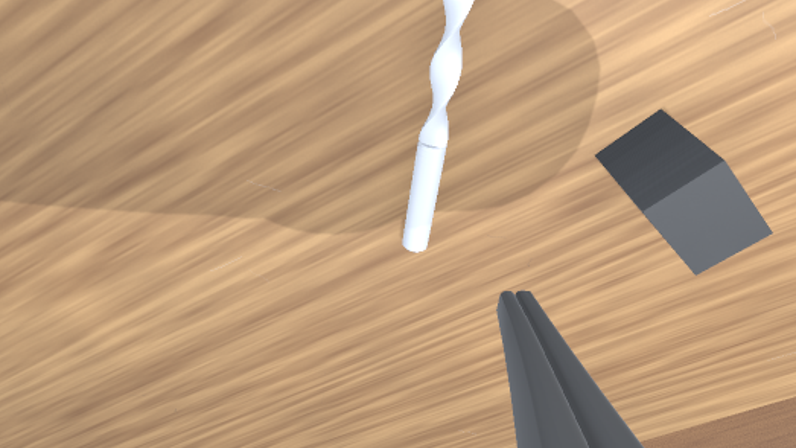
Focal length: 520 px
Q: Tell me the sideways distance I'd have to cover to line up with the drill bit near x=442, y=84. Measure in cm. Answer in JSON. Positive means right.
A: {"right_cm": -0.4}
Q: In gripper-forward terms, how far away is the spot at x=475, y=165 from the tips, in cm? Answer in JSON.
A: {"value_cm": 9.0}
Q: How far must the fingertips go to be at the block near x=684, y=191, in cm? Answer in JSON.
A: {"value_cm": 9.0}
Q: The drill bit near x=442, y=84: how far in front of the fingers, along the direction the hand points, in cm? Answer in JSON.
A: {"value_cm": 8.3}
